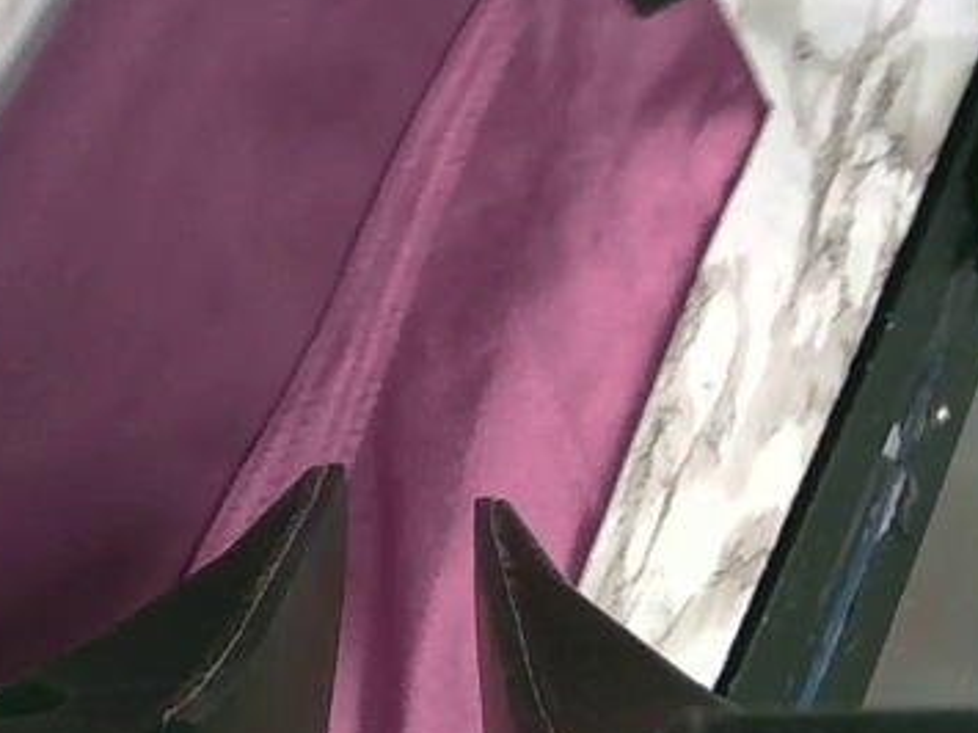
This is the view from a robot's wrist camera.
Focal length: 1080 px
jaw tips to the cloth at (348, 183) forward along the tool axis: 6cm
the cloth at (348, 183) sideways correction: left by 1cm
